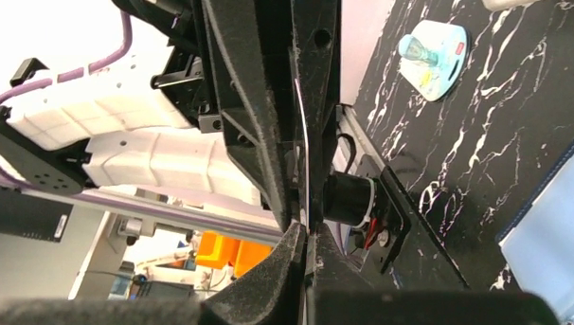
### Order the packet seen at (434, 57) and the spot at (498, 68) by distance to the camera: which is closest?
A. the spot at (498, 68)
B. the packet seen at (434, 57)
A

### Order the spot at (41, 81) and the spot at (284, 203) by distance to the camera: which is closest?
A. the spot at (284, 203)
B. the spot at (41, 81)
A

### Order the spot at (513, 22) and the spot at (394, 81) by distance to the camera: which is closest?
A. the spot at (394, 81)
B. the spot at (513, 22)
B

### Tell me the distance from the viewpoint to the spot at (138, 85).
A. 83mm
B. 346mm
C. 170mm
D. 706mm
B

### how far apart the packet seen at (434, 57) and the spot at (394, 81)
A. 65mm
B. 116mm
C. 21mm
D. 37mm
B

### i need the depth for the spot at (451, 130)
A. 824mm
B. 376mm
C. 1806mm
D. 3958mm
B

